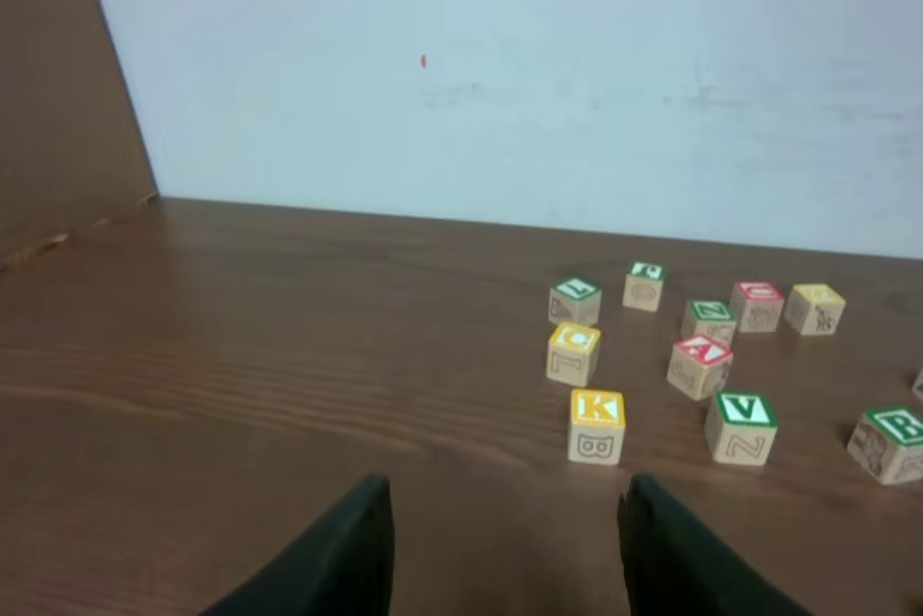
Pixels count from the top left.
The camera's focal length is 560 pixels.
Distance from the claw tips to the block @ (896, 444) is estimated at twelve inches.
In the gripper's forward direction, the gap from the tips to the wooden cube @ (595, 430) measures seven inches.
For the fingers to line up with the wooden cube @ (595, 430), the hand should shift two inches right.
